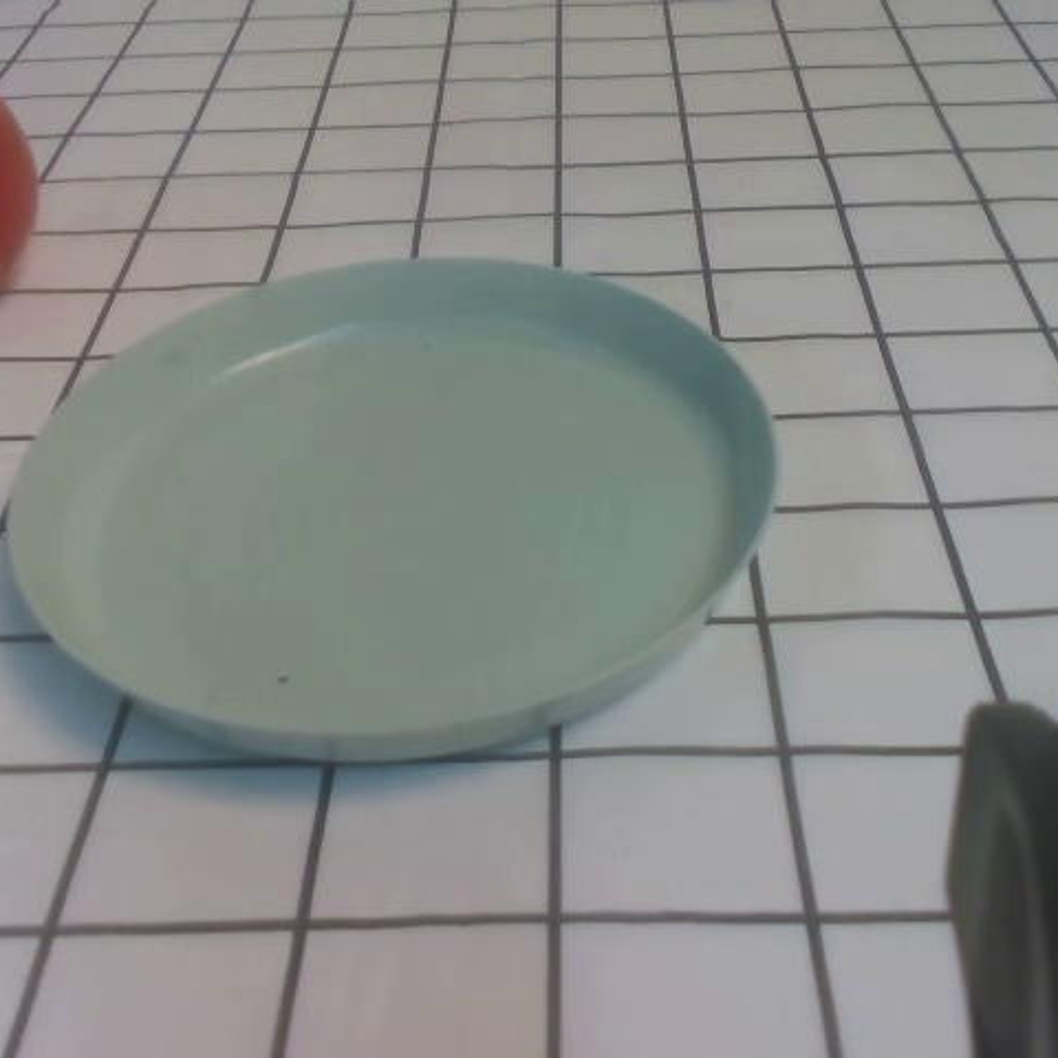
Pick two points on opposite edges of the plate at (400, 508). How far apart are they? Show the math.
Physical size ≈ 18.6 cm
Edge pixels: (12, 510), (770, 510)
Size in pixels = 770 − 12 = 758 px
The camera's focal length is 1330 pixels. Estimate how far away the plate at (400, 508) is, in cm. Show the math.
Distance = focal length × physical size ÷ size in pixels = 1330 × 18.6 ÷ 758 = 32.6 cm
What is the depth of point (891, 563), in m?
0.332
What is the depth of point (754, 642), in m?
0.314
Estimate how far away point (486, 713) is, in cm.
27.6
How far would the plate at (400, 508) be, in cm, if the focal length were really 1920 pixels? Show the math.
Distance = focal length × physical size ÷ size in pixels = 1920 × 18.6 ÷ 758 = 47.1 cm
